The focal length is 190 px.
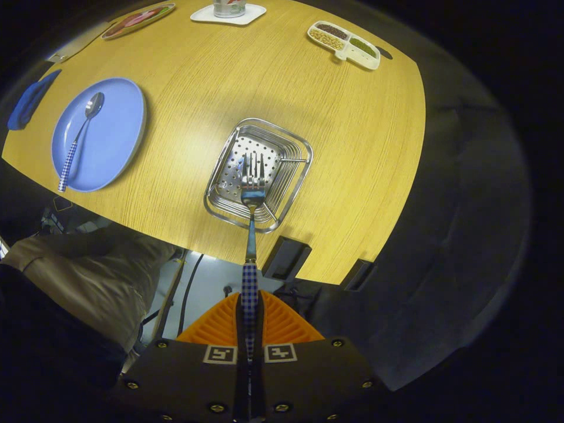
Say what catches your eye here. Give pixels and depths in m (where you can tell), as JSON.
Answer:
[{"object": "fork", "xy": [251, 223]}, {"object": "blue plate", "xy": [115, 140], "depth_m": 0.183}, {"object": "spoon", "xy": [80, 136]}, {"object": "table", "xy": [353, 136], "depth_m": 0.280}, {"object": "blue cloth", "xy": [29, 100]}, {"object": "divided snack tray", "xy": [344, 44]}]

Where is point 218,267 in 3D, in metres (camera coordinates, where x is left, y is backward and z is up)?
(0.359, -1.020, -0.372)

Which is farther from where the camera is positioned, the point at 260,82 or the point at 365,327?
the point at 365,327

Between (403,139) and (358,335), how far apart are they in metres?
0.671

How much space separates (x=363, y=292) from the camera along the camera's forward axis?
1.785ft

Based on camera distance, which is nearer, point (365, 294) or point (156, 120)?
point (156, 120)

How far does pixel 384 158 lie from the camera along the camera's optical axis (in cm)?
30.5

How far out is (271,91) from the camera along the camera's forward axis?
0.233 m

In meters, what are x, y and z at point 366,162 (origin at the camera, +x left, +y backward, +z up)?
(-0.146, -0.297, 0.095)

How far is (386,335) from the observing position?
15.74 inches

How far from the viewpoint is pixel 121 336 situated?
171 millimetres

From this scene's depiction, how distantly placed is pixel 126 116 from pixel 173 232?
0.725ft

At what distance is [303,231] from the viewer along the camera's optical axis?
300 mm

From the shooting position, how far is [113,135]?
17.9 centimetres

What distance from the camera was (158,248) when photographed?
47.9 centimetres

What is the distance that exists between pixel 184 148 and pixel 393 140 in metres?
0.361

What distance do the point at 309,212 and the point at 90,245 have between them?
0.521 m

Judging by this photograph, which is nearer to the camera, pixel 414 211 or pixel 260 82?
pixel 260 82
